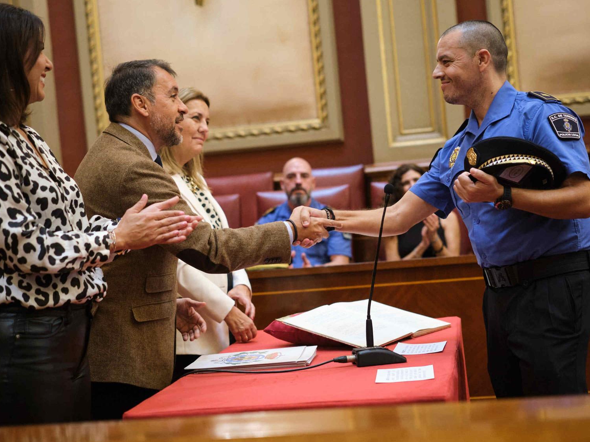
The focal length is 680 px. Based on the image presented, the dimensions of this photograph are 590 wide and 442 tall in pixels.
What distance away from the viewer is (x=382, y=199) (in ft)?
14.5

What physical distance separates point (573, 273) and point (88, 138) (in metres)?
4.48

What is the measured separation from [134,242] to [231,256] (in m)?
0.37

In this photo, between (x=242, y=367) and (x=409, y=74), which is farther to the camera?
(x=409, y=74)

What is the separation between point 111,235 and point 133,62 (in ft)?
2.49

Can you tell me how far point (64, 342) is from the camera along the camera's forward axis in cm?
144

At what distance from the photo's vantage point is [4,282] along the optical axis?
137 centimetres

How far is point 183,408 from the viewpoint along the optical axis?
4.23ft

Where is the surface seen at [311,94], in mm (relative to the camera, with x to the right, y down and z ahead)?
(128, -985, 5314)

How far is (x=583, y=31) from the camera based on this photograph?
4.98m

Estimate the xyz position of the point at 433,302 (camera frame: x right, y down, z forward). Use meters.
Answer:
(0.60, 0.36, 2.97)

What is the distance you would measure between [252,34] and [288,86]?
0.50 metres

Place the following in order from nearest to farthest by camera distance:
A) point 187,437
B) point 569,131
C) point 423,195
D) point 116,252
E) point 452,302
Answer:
1. point 187,437
2. point 116,252
3. point 569,131
4. point 423,195
5. point 452,302

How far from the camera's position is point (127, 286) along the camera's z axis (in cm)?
173

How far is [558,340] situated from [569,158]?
461 mm

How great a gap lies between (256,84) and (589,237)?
3.92 metres

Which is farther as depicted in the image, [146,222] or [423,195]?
[423,195]

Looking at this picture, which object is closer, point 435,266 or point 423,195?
point 423,195

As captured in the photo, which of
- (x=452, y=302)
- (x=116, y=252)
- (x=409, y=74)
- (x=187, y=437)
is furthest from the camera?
(x=409, y=74)

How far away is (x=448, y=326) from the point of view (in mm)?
1952

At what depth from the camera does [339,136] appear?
523cm

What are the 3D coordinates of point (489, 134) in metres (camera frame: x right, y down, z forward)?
(0.54, -0.24, 1.90)

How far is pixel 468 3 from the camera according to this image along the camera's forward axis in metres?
5.05
